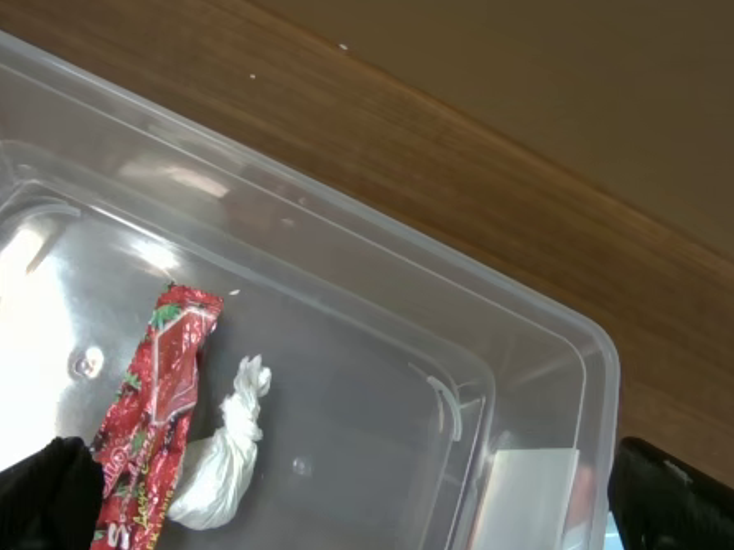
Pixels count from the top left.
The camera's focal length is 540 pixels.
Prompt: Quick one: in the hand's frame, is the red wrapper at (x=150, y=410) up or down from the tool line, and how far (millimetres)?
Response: In the gripper's own frame, the vertical correction needed to align with the red wrapper at (x=150, y=410) is 91 mm down.

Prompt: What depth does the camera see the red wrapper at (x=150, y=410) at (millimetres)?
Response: From where the picture was taken, the red wrapper at (x=150, y=410) is about 246 mm away.

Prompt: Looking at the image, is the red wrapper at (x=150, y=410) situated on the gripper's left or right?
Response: With the gripper as reference, the red wrapper at (x=150, y=410) sits to the left.

